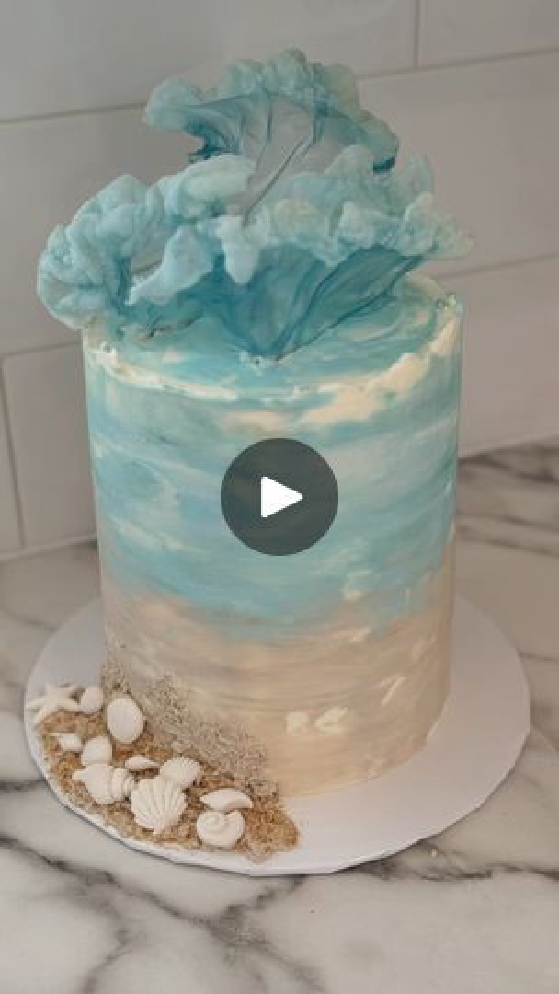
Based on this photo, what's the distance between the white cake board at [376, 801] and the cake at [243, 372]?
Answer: roughly 8.4 inches
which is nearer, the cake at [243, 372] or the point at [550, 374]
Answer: the cake at [243, 372]
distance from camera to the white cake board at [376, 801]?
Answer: roughly 40.0 inches
